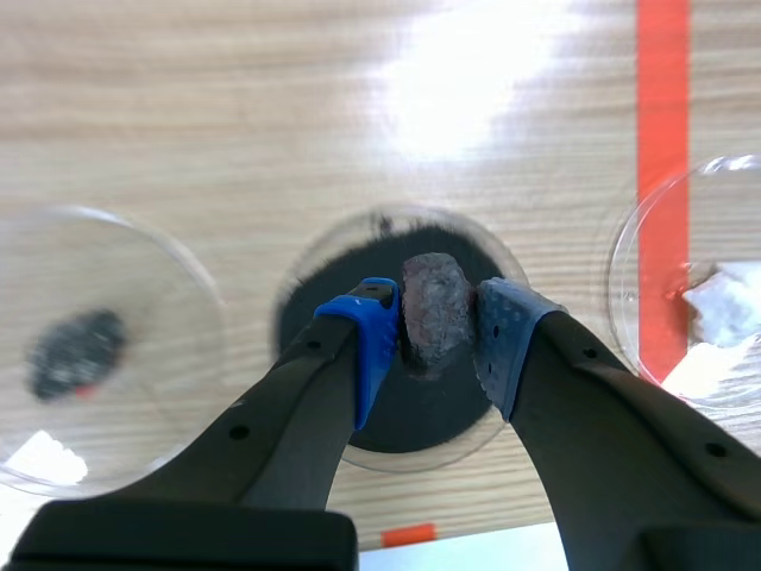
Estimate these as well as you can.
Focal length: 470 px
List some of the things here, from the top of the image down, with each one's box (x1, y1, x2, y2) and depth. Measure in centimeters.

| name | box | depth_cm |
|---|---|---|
| red tape strip | [637, 0, 690, 383] | 18.7 |
| clear glass bowl | [608, 155, 761, 409] | 19.3 |
| clear glass bowl | [0, 206, 224, 497] | 16.4 |
| clear glass bowl | [278, 206, 528, 472] | 17.6 |
| white crystal rock | [683, 262, 761, 347] | 18.2 |
| black rock | [29, 309, 127, 401] | 16.6 |
| red tape strip | [382, 523, 436, 547] | 18.4 |

